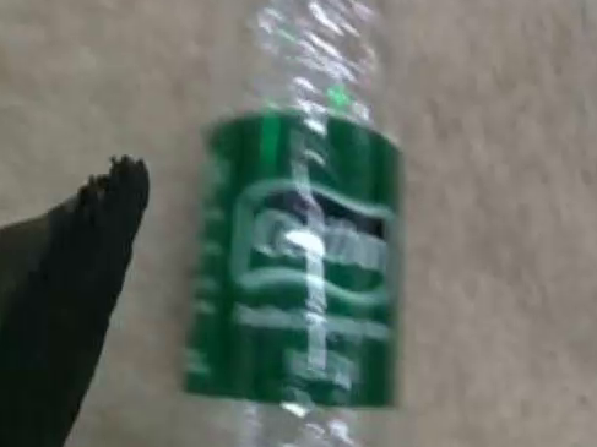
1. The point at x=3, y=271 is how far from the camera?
About 8.8 cm
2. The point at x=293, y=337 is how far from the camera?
About 14.6 cm
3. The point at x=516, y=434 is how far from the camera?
About 23.0 cm
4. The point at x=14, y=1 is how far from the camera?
About 18.2 cm
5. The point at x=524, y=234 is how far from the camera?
About 24.0 cm
